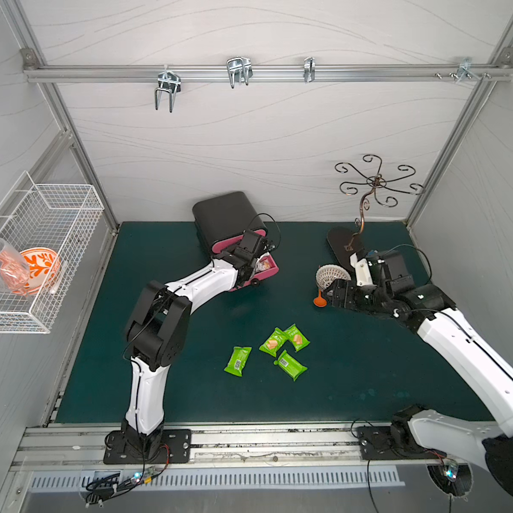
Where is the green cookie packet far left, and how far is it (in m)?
(240, 356), 0.874 m
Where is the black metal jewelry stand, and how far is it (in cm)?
(377, 181), 90.5 cm
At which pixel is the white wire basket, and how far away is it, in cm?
(35, 241), 75.8 cm
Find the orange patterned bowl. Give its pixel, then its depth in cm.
(45, 266), 68.5 cm
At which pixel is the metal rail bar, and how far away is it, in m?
(436, 73), 0.806 m
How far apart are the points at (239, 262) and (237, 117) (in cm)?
49.2
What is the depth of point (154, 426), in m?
0.649
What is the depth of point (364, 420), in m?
0.746
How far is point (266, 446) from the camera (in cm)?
76.7
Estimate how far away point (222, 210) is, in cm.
107.5
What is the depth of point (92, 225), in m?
0.784
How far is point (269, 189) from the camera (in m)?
1.163
